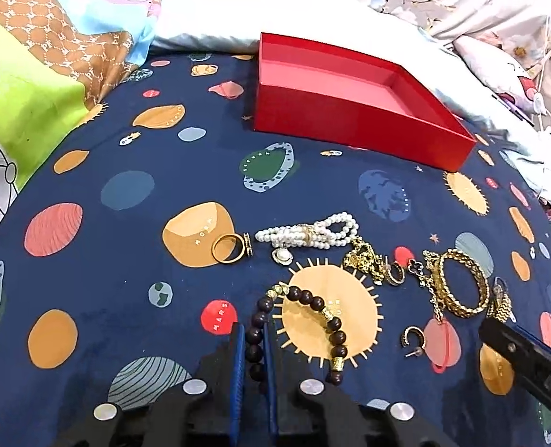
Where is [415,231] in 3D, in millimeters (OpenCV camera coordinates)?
(113, 4, 219)

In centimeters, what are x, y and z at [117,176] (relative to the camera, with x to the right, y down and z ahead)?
(-11.9, -3.9, 19.8)

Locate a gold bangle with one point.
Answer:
(461, 284)

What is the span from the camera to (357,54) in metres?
0.405

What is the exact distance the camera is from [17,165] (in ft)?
0.572

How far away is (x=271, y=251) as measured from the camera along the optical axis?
179mm

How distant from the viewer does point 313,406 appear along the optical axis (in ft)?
0.210

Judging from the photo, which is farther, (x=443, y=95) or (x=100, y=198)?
(x=443, y=95)

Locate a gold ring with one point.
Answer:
(228,247)

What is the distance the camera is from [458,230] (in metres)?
0.233

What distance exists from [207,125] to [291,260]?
15.9 cm

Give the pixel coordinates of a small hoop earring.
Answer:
[413,338]

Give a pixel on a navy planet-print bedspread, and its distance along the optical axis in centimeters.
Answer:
(110,288), 14.1 centimeters

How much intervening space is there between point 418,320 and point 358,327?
0.046 metres

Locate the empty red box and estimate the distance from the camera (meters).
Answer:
(352, 103), 0.237 meters

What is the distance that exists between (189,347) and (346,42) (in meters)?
0.573

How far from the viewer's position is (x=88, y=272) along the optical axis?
0.144 metres

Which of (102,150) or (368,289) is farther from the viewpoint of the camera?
(102,150)

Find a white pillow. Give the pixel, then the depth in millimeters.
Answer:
[300, 12], 644 millimeters

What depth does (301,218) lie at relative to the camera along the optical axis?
0.652 feet

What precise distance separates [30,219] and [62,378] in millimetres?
123

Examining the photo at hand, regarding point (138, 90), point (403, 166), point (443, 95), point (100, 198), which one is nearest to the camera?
point (100, 198)

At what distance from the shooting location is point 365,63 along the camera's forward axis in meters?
0.416
